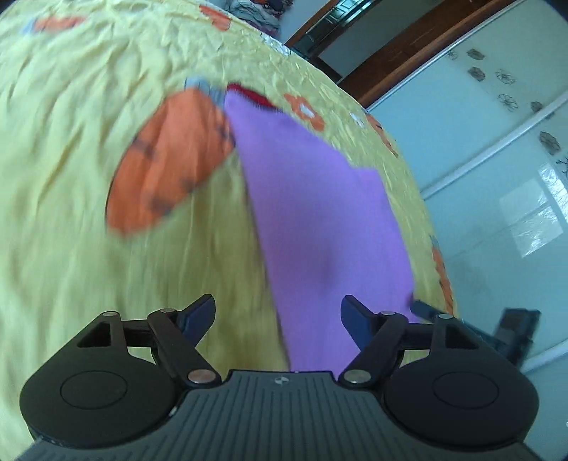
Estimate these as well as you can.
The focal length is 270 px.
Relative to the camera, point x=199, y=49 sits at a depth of 31.3 cm.
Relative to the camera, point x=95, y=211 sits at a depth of 14.2 cm.
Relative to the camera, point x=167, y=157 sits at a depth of 19.9 cm.
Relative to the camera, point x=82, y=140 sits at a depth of 15.0 cm.
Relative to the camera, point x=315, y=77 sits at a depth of 59.4 cm.
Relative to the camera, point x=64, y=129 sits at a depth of 14.0 cm.
